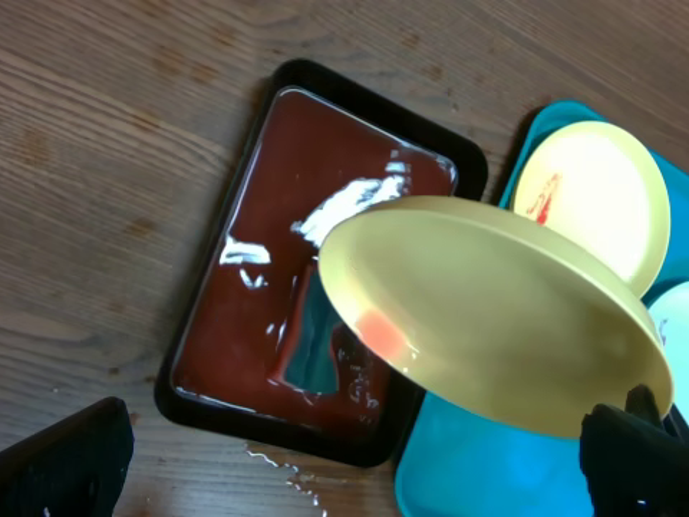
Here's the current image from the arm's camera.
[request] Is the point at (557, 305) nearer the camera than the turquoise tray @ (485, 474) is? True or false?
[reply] True
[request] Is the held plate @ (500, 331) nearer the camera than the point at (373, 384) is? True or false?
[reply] True
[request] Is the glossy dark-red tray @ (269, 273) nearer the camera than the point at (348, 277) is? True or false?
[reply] False
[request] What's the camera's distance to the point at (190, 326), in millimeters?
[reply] 348 mm or so.
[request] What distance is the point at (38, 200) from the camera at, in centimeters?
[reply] It's about 32.2 cm away.
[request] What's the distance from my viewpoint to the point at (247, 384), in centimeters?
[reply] I'd estimate 36.1 cm.
